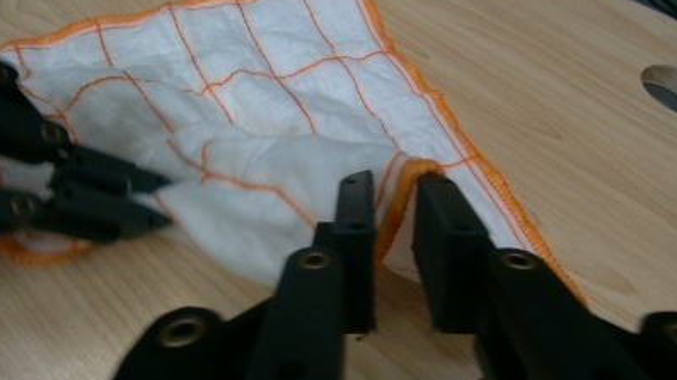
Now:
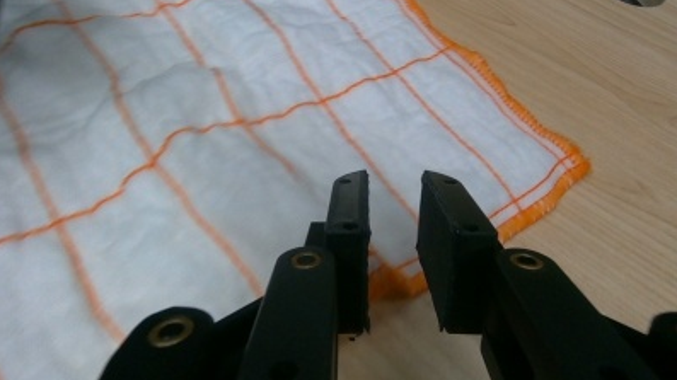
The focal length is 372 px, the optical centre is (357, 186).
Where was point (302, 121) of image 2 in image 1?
hidden
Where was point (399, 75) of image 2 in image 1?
hidden
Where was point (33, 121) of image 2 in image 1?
hidden
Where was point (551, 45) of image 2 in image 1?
[593, 158]
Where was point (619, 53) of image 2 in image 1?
[665, 169]
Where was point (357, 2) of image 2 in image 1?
[397, 106]
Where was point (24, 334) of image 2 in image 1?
out of view
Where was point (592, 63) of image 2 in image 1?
[637, 181]
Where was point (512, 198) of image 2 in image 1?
hidden
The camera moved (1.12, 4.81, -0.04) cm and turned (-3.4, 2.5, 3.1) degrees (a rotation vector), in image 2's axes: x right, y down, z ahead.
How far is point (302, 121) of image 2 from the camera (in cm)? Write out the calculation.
Match in image 1: hidden, so can't triangulate
Depth ≈ 17.4 cm
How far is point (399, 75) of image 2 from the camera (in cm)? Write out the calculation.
Match in image 1: hidden, so can't triangulate
Depth ≈ 19.5 cm
